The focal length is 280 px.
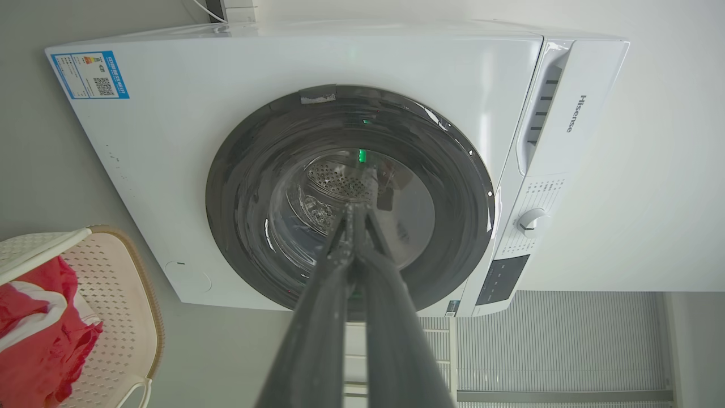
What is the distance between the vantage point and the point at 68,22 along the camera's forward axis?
45.9cm

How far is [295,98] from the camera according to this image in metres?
0.381

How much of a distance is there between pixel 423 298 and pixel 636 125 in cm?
97.9

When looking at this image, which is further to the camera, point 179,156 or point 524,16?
point 524,16

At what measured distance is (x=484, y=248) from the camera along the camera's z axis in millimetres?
489

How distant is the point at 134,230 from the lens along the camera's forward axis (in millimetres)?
608

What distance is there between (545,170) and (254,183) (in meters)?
0.490

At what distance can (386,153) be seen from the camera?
0.443 m

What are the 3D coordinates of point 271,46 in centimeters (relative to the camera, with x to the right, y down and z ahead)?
(-12.2, -20.2, 37.4)

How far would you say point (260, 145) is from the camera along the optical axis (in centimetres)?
42.3

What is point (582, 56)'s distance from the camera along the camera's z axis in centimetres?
36.5

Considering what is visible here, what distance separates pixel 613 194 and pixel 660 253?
442mm

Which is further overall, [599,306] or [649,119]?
[599,306]

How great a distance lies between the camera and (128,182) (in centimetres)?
52.7

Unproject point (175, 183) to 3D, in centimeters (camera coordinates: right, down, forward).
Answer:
(-34.6, -2.2, 51.4)

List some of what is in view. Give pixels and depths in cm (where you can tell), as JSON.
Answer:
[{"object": "laundry basket", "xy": [122, 295], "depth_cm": 46.6}, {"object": "red garment", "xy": [34, 340]}, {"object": "washing machine", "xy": [226, 85], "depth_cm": 40.6}]

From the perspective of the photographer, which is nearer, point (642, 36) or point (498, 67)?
point (498, 67)

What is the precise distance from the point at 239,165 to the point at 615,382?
2.199 meters
